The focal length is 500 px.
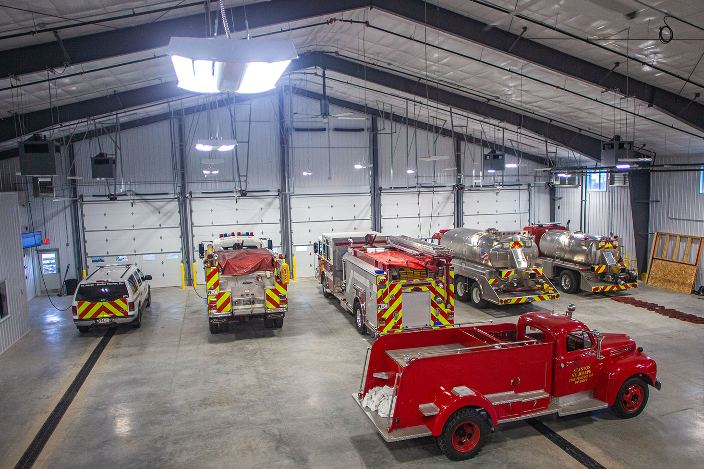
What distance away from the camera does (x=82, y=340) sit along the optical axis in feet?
45.3

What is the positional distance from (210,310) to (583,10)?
11.0m

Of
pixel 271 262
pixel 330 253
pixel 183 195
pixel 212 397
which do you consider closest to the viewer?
pixel 212 397

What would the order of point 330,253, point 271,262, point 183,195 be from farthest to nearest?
point 183,195 → point 330,253 → point 271,262

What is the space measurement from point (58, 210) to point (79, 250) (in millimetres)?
1679

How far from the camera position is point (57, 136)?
62.0 ft

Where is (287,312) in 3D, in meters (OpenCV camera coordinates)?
(-2.02, 2.49, 16.18)

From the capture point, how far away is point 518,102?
17465 mm

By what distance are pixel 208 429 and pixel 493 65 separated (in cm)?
1166

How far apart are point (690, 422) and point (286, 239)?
17.0 metres

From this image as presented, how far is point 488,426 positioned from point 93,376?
8373mm

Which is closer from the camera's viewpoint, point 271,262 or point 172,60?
point 172,60

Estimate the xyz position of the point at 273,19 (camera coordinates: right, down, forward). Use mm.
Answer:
(-1716, -4749, 11410)

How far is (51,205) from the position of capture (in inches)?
770

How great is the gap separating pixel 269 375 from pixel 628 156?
42.9 feet

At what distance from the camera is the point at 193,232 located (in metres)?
21.5

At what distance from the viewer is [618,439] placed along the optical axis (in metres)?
7.28

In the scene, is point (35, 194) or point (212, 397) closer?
point (212, 397)

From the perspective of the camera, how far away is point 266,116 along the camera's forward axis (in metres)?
22.0

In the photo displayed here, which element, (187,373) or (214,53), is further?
(187,373)

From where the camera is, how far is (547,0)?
9.75m

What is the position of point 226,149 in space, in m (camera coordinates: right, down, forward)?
(-2.98, -2.05, 12.38)

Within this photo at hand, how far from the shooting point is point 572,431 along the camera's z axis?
759 centimetres
